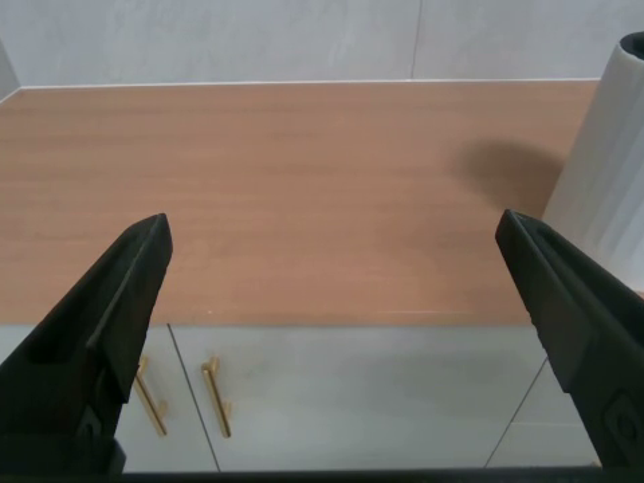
How far is the spot at (244, 357) from the wooden countertop at pixel (278, 175), in mm? Tell me briefly.
Answer:
Approximately 260 millimetres.
I want to know how far the spot at (342, 46) is from the camera. I need it in mm. Answer in a sentence.
Answer:
I'd say 835 millimetres.
Now determine: the tiled wall at pixel (212, 39) or the wooden countertop at pixel (278, 175), which is farther from the camera? Answer in a sentence.
Answer:
The tiled wall is the more distant one.
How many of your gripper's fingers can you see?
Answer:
Two fingers
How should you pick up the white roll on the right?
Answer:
Close your fingers gently around its sides so you don't crush it, then lift it straight up.
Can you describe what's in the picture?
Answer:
A brown wood-look countertop runs along a pale grey wall, with a white roll standing at the right and pale cabinets with gold handles below, seen between two black gripper fingers.
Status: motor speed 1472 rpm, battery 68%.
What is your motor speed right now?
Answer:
My motor speed is 1472 rpm.
